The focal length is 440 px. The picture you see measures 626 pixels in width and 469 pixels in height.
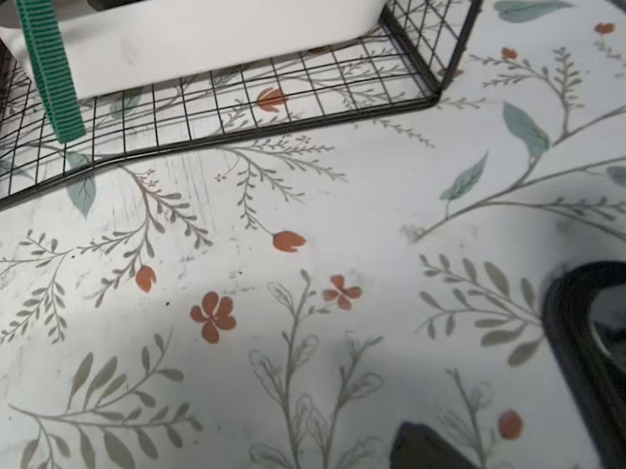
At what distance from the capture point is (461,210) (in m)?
0.191

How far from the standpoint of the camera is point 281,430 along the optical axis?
14.5 centimetres

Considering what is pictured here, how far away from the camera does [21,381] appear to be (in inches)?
5.62

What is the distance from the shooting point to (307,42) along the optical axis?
21.0cm

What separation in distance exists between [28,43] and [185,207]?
0.287 ft

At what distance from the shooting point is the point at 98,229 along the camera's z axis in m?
0.175

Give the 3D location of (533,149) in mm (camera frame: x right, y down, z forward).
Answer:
(84, -33, 207)

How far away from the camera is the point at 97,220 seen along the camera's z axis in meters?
0.177

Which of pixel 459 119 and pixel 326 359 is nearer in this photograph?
pixel 326 359

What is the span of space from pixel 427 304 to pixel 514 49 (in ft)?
0.448

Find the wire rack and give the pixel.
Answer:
(193, 112)

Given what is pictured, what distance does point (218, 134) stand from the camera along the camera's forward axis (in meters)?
0.202

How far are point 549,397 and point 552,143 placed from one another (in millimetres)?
98

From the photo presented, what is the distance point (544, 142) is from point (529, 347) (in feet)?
0.279

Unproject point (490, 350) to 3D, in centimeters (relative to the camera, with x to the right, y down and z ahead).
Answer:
(5.3, 3.3, 16.5)

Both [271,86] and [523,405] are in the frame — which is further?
[271,86]

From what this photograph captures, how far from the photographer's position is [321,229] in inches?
7.18

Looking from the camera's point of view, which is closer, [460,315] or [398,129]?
[460,315]
